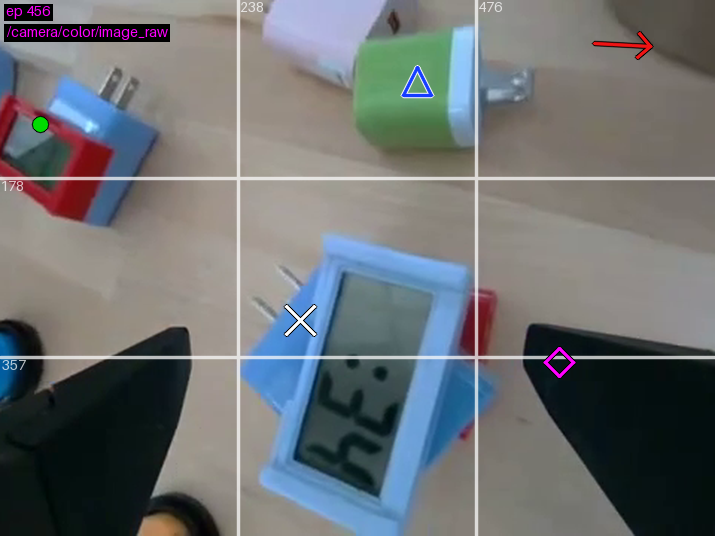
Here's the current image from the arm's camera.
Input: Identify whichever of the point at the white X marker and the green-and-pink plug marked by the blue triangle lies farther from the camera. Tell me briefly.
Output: The green-and-pink plug marked by the blue triangle is more distant.
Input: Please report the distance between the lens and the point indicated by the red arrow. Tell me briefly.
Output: About 163 mm from the camera.
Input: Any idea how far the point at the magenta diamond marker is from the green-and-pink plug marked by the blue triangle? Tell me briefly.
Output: Close to 96 mm.
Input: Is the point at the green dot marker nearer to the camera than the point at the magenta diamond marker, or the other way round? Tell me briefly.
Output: The point at the magenta diamond marker.
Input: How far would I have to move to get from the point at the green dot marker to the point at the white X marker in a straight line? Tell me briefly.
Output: My estimate is 157 mm.
